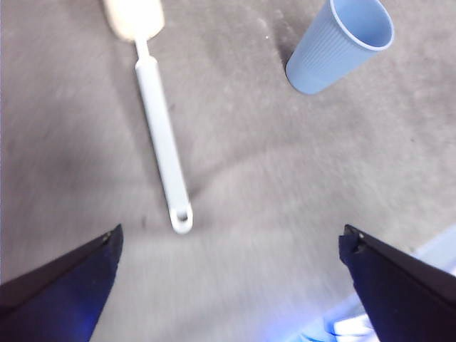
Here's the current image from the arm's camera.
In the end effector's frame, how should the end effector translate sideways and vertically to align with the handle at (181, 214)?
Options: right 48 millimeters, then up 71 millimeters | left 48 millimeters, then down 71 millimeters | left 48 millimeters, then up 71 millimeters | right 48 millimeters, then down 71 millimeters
left 48 millimeters, then down 71 millimeters
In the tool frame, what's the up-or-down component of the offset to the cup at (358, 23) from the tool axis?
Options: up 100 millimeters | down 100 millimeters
up 100 millimeters
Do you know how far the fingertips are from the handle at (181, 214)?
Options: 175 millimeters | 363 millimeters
175 millimeters
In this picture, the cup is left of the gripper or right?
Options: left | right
right
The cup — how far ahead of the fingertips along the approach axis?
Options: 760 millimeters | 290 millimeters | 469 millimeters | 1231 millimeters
290 millimeters
